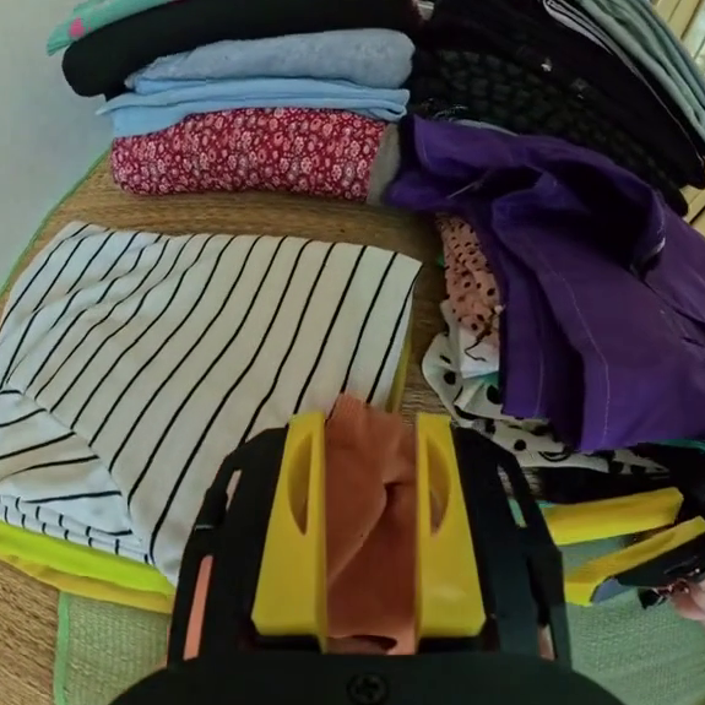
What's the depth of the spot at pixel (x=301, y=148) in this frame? 389 mm.
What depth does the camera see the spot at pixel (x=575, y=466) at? 280 mm.
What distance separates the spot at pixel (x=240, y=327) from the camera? 271 mm.
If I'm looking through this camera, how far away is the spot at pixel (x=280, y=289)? 286 mm.
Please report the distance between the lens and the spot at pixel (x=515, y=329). 228 mm.
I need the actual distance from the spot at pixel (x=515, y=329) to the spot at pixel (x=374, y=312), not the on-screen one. 109 mm.
